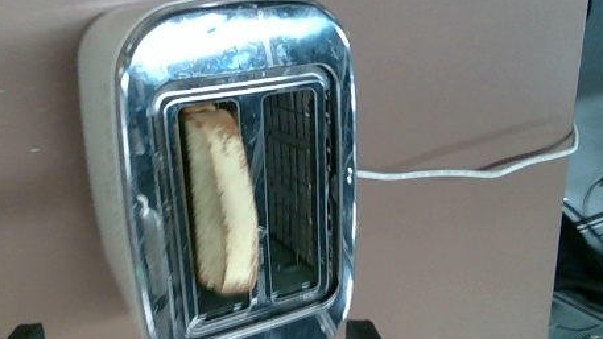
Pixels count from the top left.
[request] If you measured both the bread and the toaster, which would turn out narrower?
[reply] the bread
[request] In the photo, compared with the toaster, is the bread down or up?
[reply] down
